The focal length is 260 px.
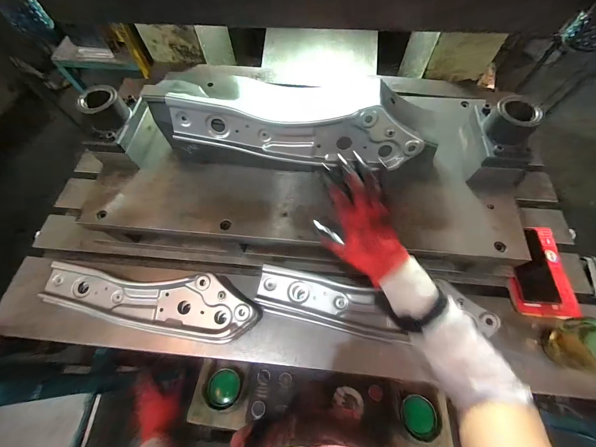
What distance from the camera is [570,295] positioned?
1.772 ft

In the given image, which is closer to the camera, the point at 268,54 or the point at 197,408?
the point at 197,408

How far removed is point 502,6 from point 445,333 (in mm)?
352

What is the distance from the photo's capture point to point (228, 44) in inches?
39.24

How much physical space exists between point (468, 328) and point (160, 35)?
3.302 ft

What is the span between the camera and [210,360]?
621mm

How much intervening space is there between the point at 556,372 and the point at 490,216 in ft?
1.049

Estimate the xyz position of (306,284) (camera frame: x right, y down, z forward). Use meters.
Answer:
(0.016, 0.123, 0.534)

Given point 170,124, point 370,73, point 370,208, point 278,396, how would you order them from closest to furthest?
point 370,208 → point 170,124 → point 278,396 → point 370,73

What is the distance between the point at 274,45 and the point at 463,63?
26.38 inches

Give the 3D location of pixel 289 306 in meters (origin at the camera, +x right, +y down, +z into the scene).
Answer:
(-0.018, 0.166, 0.529)

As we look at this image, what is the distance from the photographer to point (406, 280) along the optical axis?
13.21 inches

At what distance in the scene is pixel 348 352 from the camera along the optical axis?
52.3 centimetres

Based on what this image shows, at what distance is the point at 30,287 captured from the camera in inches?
23.35

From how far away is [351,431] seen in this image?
1.599 feet

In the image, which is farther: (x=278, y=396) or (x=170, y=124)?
(x=278, y=396)

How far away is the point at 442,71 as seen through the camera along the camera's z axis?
0.784m

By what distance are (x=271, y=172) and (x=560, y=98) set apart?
72.49 inches

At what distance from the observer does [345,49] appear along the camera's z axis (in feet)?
3.440

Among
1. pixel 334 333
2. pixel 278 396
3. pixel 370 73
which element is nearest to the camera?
pixel 334 333

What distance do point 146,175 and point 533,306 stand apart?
0.841 m

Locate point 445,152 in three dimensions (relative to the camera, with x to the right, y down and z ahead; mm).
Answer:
(360, -174, 649)

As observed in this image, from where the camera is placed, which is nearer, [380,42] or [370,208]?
[370,208]
